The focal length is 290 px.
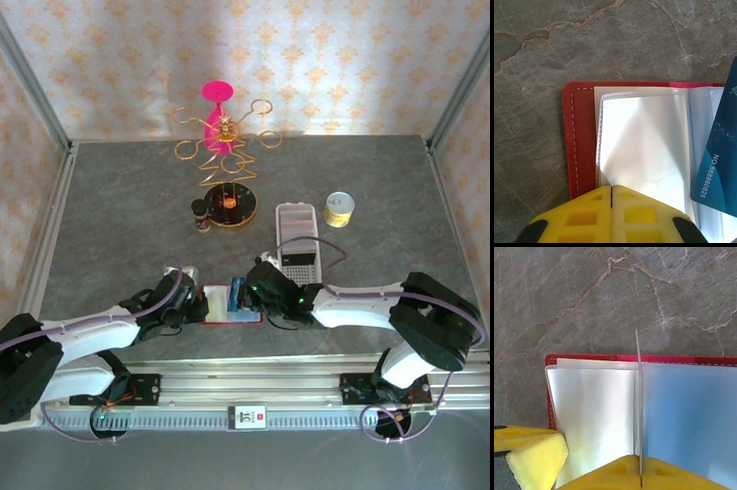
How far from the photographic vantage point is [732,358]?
115 mm

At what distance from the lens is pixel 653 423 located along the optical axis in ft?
0.435

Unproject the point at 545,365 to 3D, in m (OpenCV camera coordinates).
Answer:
(-0.048, -0.002, 0.202)

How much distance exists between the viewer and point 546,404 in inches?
7.89

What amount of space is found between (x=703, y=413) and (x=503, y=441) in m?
0.107

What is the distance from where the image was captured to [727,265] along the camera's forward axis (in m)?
0.120

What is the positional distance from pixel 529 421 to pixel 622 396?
0.310 feet

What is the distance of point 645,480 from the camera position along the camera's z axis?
0.242 feet

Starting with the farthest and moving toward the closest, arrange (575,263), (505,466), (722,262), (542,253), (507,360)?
(507,360), (542,253), (575,263), (505,466), (722,262)

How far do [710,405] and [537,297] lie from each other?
15.2cm

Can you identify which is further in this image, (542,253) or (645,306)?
(542,253)

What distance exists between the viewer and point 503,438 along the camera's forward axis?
0.167m

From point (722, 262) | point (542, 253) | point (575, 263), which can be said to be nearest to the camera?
point (722, 262)

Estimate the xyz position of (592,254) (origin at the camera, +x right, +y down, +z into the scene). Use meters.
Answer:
(-0.014, -0.069, 0.176)

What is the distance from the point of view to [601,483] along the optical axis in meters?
0.074

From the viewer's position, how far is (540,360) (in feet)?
0.678

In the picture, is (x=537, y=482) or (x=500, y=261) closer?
(x=537, y=482)

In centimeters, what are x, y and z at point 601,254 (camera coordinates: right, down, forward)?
(-0.8, -6.8, 17.1)

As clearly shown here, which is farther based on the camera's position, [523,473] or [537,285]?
[537,285]

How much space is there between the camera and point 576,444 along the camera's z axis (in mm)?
170

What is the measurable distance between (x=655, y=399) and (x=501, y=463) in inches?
3.09

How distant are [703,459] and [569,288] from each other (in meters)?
0.133

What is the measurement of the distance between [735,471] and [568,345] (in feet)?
0.405
